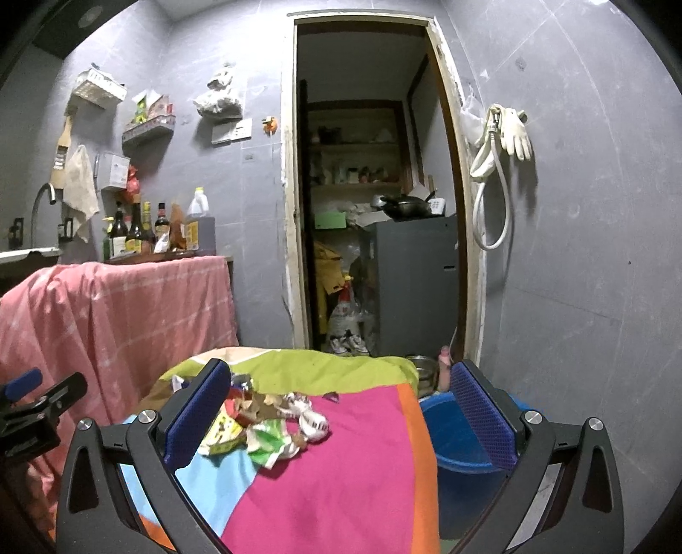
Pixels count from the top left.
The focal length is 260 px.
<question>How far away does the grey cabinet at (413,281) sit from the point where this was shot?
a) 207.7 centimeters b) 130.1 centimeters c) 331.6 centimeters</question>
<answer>b</answer>
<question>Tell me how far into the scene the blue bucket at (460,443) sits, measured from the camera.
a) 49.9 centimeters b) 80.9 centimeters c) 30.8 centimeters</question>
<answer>a</answer>
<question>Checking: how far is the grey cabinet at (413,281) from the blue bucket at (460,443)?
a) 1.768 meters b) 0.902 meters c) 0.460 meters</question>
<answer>b</answer>
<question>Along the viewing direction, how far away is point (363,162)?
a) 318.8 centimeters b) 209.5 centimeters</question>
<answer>b</answer>
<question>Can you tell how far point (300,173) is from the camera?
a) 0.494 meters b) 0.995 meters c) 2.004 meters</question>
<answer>b</answer>
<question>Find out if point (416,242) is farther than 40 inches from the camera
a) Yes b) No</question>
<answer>a</answer>
